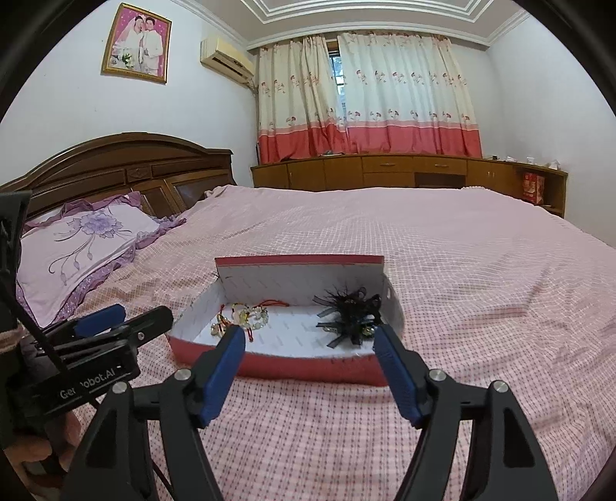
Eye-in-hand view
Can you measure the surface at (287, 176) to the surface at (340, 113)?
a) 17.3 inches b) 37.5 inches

b

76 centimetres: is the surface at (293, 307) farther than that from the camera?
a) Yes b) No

b

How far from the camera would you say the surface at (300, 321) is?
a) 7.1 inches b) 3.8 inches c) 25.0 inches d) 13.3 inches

d

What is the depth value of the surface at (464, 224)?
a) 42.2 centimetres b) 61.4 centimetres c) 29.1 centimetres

b

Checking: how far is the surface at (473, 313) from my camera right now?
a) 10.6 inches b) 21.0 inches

a

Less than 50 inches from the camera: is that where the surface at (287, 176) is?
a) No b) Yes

a

